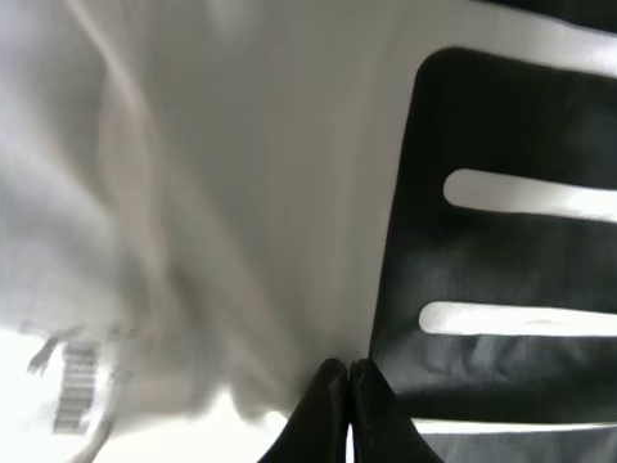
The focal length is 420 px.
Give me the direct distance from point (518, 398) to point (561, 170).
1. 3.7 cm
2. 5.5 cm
2. 5.5 cm
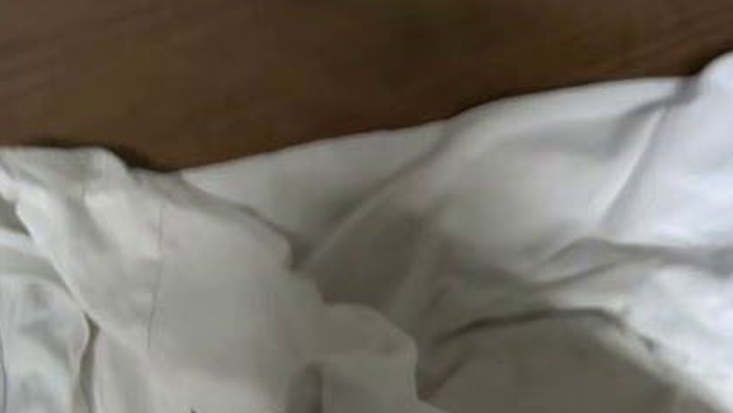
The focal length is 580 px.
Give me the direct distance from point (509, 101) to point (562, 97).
1.9 cm
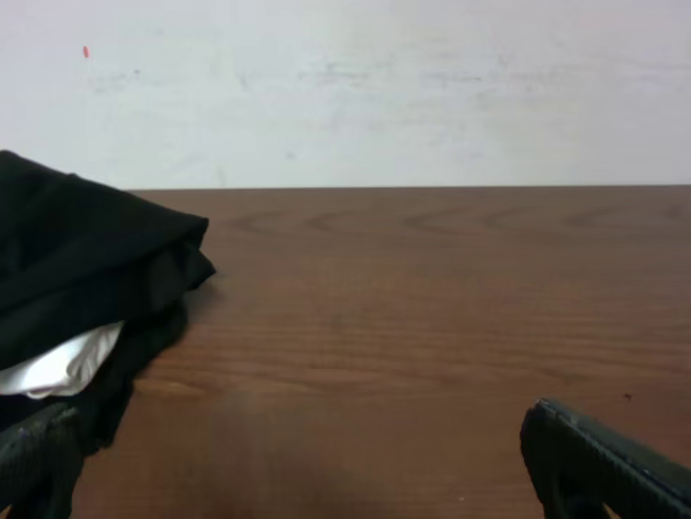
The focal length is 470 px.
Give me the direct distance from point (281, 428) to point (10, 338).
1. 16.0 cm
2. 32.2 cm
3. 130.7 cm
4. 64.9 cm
1. 16.0 cm
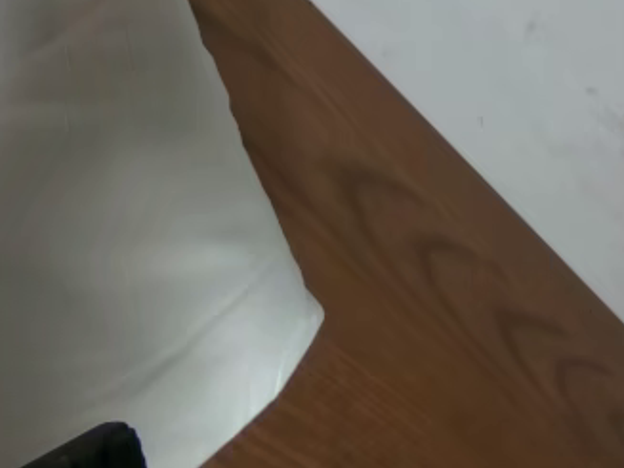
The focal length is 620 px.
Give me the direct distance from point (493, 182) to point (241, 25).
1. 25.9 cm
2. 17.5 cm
1. 25.9 cm
